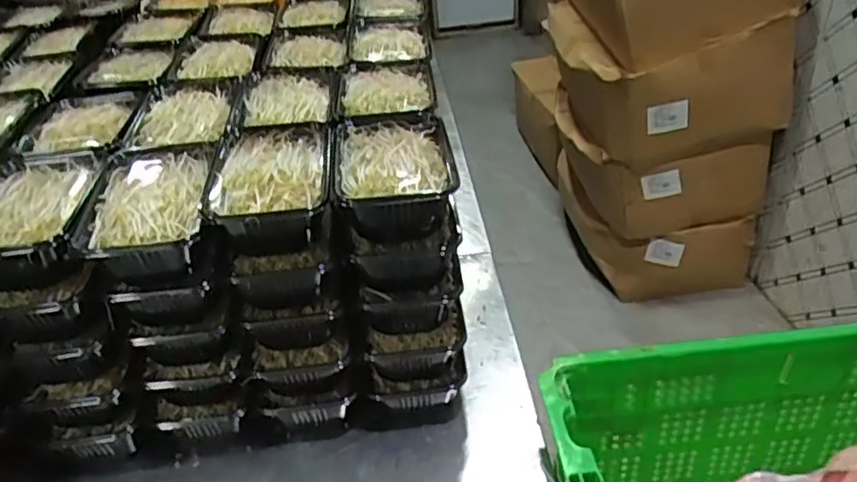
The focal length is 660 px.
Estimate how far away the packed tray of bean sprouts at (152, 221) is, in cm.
68.0
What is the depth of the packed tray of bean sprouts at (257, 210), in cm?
68.4
